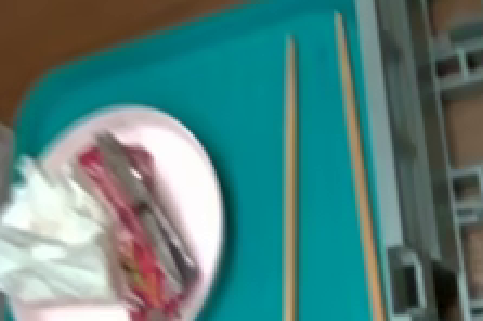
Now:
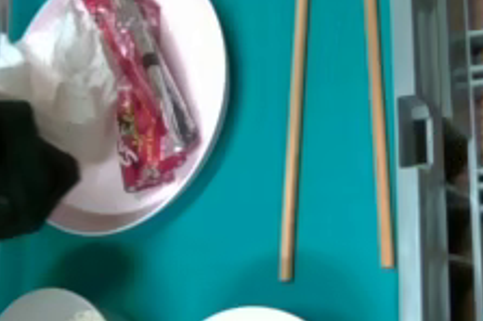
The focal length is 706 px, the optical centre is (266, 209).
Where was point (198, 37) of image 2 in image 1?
[191, 182]
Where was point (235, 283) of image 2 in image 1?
out of view
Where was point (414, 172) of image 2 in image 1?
[407, 318]
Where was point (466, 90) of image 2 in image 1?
[452, 227]
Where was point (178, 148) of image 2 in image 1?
[179, 290]
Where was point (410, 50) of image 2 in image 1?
[395, 204]
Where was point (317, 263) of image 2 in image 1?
out of view
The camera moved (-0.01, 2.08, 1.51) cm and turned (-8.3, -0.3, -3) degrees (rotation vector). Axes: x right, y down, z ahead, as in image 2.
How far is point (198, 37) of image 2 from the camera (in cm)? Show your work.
Same point in image 1: (191, 182)
Lens distortion: small
With the camera's turn undone = (191, 182) rotated by (8.3, 0.3, 3) degrees = (198, 74)
Parallax in y = 74 − 37 = 37 px
Pixels from centre = 74 − 209 = -135 px
Depth = (focal length × move down − pixels from centre × move ahead) ÷ parallax = (706 × 2.08 − (-135) × 1.51) ÷ 37 = (1468.48 − (-203.85)) ÷ 37 = 1672.33 ÷ 37 = 45.2 cm
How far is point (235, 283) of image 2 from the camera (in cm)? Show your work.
Same point in image 1: out of view, so can't triangulate
Estimated depth ≈ 41.7 cm
